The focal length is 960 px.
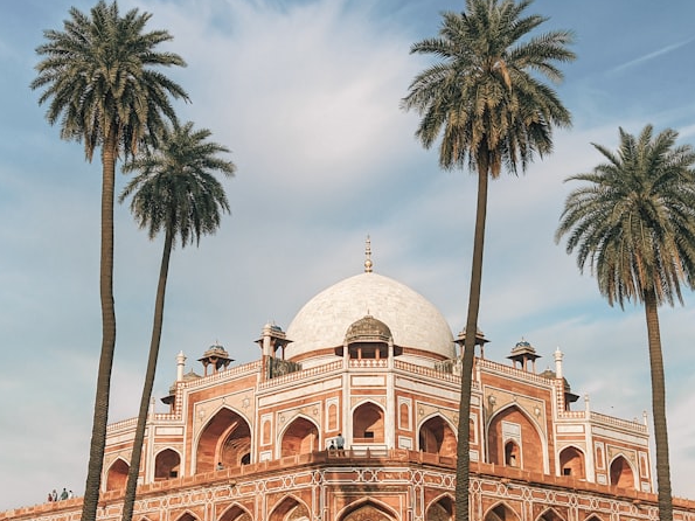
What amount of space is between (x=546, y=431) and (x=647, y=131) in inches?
966

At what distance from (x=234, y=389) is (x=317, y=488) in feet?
53.5

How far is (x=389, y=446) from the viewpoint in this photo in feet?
151

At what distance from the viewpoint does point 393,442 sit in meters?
46.4

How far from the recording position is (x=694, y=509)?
49.8 meters

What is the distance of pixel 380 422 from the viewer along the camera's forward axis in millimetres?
49452

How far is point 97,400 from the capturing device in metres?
30.4

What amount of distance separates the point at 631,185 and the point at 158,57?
17.3 m

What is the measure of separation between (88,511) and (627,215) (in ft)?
68.9

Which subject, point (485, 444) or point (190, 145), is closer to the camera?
point (190, 145)

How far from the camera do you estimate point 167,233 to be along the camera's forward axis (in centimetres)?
3769

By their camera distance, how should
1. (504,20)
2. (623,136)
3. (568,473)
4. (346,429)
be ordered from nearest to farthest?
(504,20) → (623,136) → (346,429) → (568,473)

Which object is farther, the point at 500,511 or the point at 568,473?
the point at 568,473

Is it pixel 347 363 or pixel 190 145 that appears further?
pixel 347 363

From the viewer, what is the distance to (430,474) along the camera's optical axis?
38997mm

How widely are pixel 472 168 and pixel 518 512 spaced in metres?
17.9

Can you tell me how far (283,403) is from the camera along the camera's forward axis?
5079 cm

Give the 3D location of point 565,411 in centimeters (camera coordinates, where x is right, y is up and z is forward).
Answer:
(1292, -895, 5634)

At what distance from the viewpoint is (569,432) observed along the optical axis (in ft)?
182

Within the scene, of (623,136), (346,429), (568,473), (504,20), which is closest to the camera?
(504,20)

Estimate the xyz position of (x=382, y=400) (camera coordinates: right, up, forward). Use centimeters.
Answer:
(175, -699, 4785)

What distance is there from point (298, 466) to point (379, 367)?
10156 millimetres

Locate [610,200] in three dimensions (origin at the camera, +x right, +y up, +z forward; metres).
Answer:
(9.65, 2.20, 35.41)
